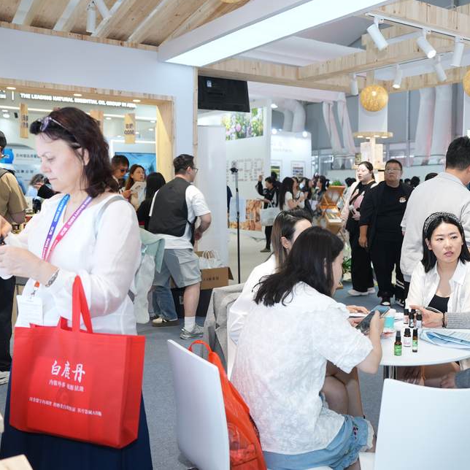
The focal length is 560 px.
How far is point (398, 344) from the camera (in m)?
2.115
